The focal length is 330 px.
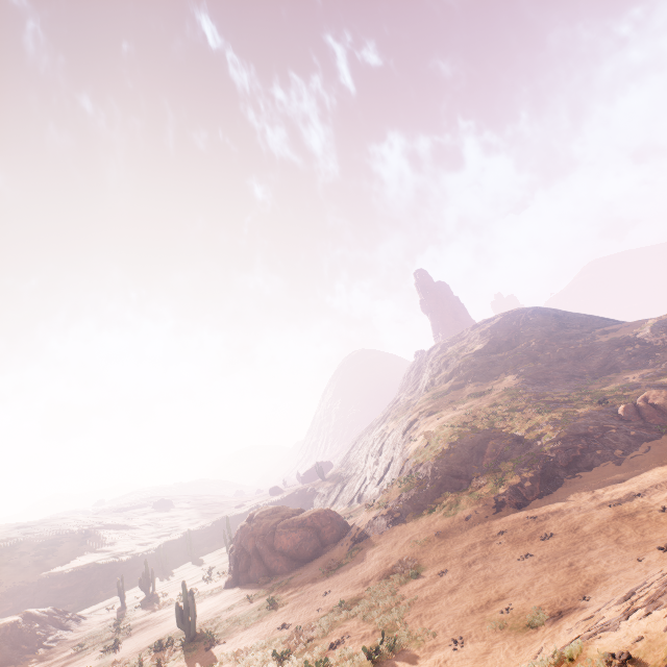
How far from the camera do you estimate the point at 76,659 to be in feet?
76.9

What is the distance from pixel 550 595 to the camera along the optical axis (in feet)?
37.4

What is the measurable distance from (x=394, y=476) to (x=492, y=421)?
38.4 feet

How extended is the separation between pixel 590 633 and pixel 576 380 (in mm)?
44261

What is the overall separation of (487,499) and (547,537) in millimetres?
6623

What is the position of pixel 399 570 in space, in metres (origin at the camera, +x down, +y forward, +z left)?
(12.67, 17.83, -3.54)

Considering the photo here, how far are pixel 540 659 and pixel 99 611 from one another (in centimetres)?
5336

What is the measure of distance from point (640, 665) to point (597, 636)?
133 centimetres

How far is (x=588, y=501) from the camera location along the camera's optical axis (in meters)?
18.7

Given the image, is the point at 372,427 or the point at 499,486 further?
the point at 372,427

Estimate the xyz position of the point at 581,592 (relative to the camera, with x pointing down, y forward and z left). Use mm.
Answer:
(8469, 10906, -8094)

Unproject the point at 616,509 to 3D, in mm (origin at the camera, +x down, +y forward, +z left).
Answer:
(8705, 16531, -14026)

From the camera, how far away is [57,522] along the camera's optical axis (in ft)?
230

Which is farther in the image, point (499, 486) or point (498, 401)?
point (498, 401)

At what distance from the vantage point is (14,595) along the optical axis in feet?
156

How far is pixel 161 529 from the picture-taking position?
71125mm

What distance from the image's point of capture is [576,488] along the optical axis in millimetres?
21156

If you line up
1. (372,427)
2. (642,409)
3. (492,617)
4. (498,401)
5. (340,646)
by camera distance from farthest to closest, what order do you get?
(372,427) → (498,401) → (642,409) → (340,646) → (492,617)

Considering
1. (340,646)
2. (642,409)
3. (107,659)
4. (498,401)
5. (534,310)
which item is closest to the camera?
(340,646)

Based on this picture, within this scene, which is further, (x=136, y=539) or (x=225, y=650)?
(x=136, y=539)

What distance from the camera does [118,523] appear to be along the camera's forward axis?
241 ft

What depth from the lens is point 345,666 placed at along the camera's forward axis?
36.7 ft

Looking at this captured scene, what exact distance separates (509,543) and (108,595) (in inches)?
2350
